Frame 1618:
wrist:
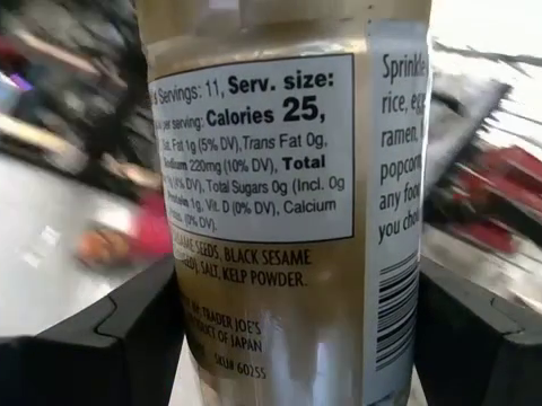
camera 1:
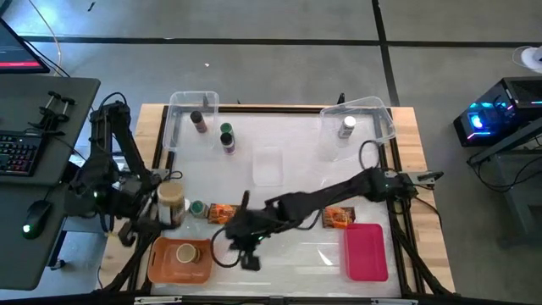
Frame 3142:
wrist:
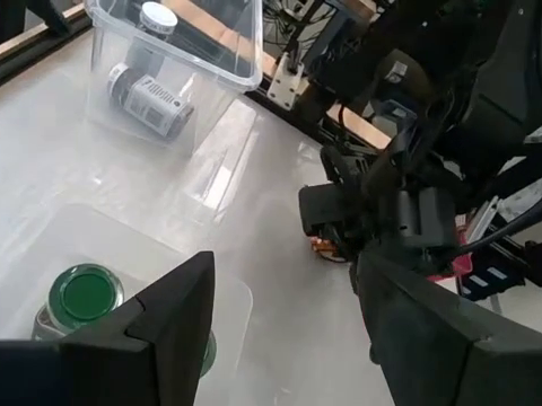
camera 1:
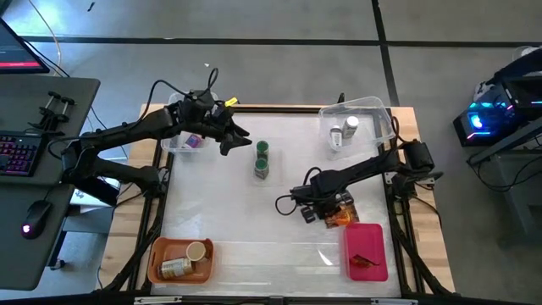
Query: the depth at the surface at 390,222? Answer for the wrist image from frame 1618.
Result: It's 7.0 centimeters away.
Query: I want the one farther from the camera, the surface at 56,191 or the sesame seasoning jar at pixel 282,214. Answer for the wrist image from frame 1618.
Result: The surface at 56,191, it's more distant.
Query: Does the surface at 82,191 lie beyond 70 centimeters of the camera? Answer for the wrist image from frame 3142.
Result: Nope
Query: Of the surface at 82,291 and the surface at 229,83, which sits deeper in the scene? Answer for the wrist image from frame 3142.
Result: That would be the surface at 229,83.
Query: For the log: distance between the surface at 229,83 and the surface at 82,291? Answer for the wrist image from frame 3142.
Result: About 25.0 centimeters.
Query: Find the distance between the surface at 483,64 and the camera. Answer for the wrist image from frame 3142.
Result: Close to 29.6 centimeters.
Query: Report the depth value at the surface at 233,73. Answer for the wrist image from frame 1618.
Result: Looks like 5.9 centimeters.
